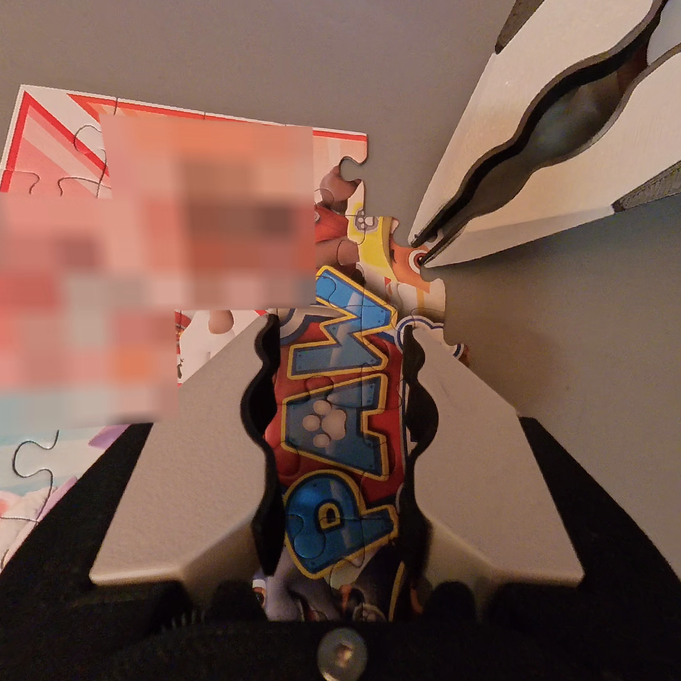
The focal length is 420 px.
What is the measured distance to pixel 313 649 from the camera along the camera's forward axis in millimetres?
48

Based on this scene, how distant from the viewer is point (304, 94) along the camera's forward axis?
0.19 m

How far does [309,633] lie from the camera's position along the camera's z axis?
0.05 m

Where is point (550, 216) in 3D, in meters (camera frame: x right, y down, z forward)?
(0.067, -0.038, 0.136)

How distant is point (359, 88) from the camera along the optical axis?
194 mm

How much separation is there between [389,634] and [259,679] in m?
0.02

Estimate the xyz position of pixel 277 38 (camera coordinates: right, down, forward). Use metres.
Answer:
(-0.027, -0.131, 0.195)

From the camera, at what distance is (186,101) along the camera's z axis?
7.02 inches

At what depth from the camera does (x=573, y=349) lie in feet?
0.56

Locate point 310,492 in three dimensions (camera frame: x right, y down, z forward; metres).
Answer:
(-0.010, 0.052, 0.139)

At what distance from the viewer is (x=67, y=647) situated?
5.2cm

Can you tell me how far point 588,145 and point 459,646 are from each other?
0.14 meters

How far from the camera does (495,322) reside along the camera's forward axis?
170 millimetres

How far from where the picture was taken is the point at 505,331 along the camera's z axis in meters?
0.17
